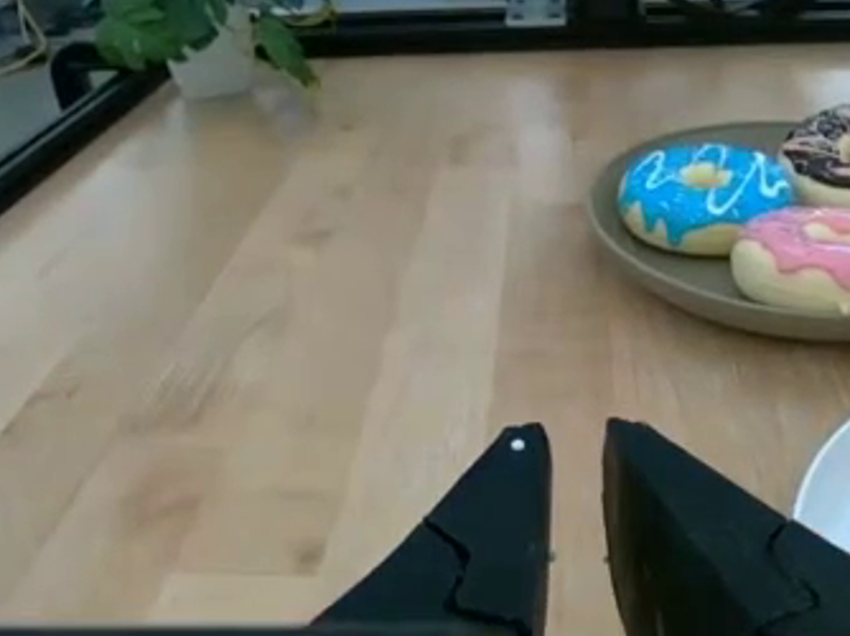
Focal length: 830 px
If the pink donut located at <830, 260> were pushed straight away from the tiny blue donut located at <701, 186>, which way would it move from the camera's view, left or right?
Right
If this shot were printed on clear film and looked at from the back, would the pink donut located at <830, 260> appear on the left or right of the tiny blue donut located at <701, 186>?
Left
